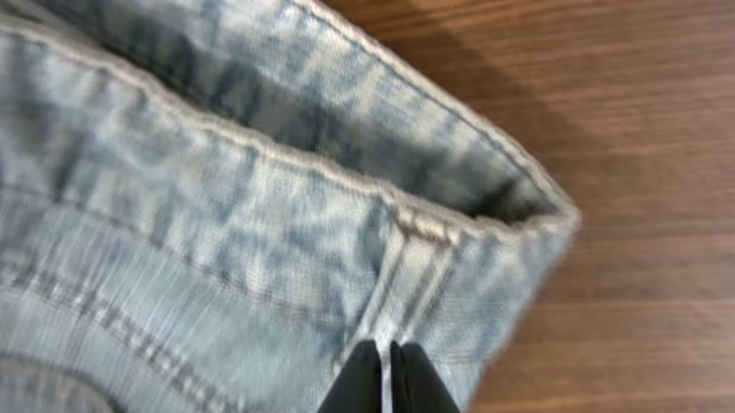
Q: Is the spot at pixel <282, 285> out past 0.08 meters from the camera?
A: yes
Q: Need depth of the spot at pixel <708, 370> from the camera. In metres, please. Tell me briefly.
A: 0.156 meters or so.
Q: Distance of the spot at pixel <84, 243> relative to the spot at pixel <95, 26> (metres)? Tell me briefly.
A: Approximately 0.070 meters.
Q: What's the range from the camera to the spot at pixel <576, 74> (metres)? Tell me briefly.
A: Roughly 0.141 meters.
